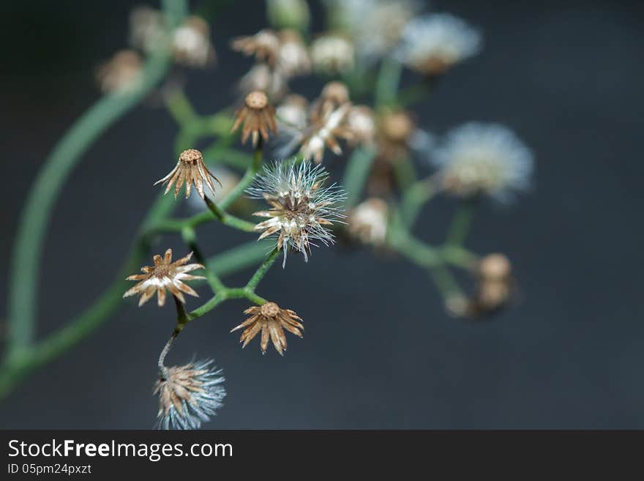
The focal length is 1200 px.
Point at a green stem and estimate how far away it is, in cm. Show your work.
Pixel: (53, 190)
Edges: (6, 354), (167, 0)
Size in pixels = √((167 − 6)² + (354 − 0)²) = 389 px
Actual size ≈ 4.4 cm
Distance = focal length × actual size / size in pixels = 1200 × 4.4 / 389 = 13.6 cm
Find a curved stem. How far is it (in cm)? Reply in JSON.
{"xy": [202, 259], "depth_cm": 10.4}
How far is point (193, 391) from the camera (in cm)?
9.7
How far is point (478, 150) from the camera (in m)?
0.15
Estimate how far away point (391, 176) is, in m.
0.15
